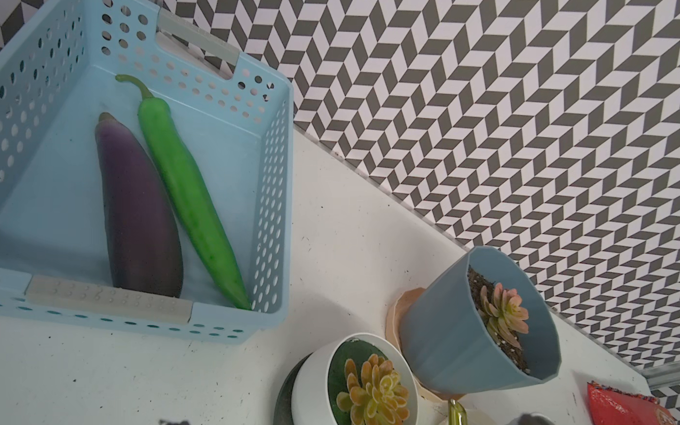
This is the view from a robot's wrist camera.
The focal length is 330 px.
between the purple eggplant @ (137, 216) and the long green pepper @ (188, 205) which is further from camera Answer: long green pepper
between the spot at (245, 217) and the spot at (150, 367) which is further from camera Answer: spot at (245, 217)
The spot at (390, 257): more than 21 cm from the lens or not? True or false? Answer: True.
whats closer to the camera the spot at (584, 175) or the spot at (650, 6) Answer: spot at (650, 6)
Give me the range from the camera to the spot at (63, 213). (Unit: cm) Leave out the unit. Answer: 28.0
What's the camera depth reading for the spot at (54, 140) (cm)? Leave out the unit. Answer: 31.2
